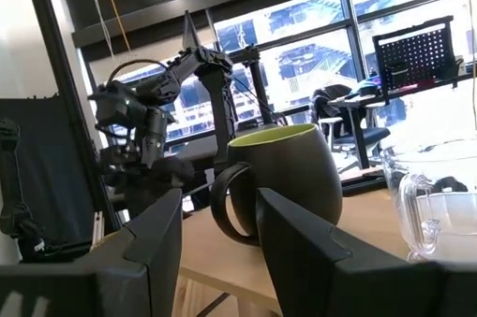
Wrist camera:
Q1. How far would my fingertips travel in a straight line to get to the small handle @ [416, 182]?
A. 21.9cm B. 4.7cm C. 13.1cm D. 7.8cm
A1. C.

Q2. How close are the fingertips to the brown mug @ [280, 161], distance-wise?
A. 31.8cm B. 15.3cm
A2. B.

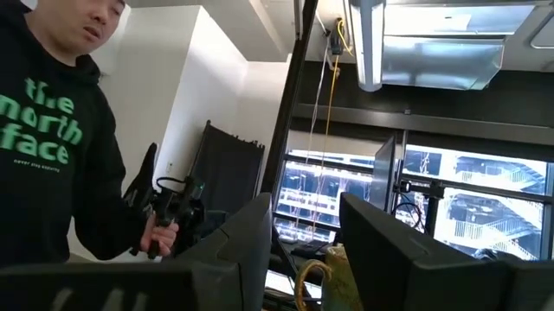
Q3. How far would my fingertips travel in a straight line to get to the handle @ [312, 263]?
A. 48.6cm B. 26.7cm
A3. B.

Q4. How close are the fingertips to the green mug @ [339, 289], distance-wise?
A. 16.5cm B. 9.8cm C. 27.7cm D. 5.8cm
A4. C.

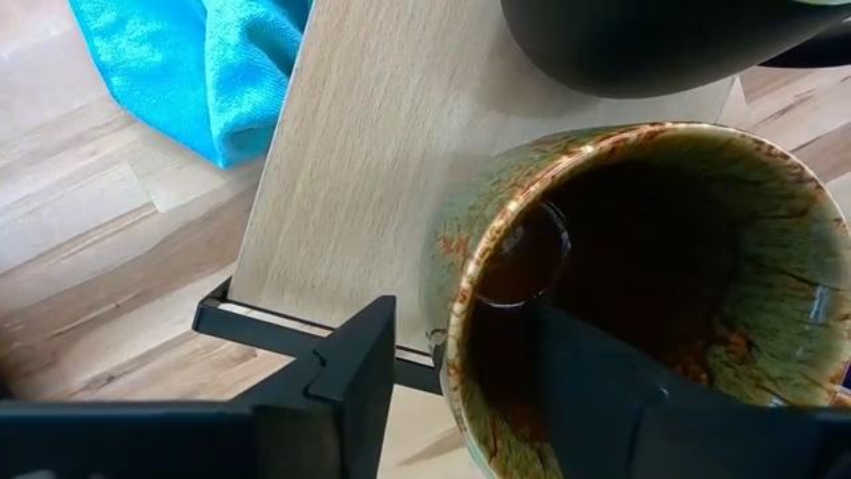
Q5. How far would my fingertips travel in a straight line to get to the small handle @ [822, 52]?
A. 4.4cm B. 8.6cm C. 16.8cm D. 33.0cm
A5. C.

Q6. How close are the fingertips to the mottled brown mug @ [763, 286], distance-wise?
A. 21.0cm B. 36.7cm C. 12.1cm D. 6.9cm
A6. D.

